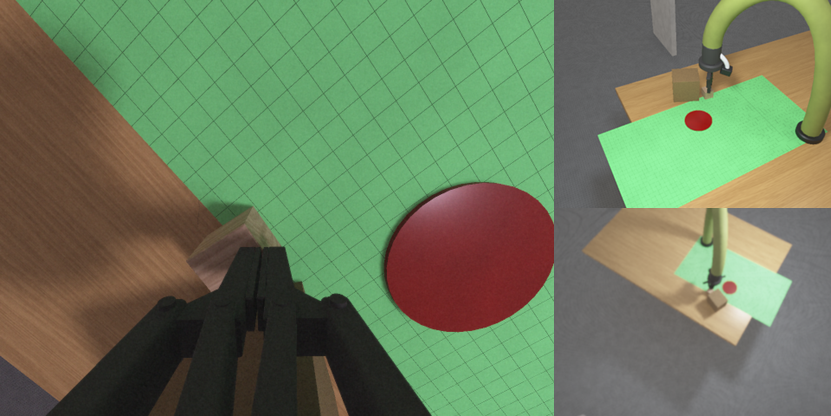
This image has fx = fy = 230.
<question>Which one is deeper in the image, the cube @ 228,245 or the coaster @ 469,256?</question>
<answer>The coaster</answer>
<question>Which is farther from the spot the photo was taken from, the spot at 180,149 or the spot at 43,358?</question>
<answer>The spot at 43,358</answer>
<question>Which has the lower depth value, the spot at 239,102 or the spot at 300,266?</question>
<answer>The spot at 239,102</answer>
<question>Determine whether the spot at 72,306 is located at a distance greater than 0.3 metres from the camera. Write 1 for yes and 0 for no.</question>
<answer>0</answer>
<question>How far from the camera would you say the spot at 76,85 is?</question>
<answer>Approximately 0.122 metres</answer>
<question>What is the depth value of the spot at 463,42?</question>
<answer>Approximately 0.112 metres</answer>
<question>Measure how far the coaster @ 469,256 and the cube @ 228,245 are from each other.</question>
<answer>Approximately 0.137 metres</answer>
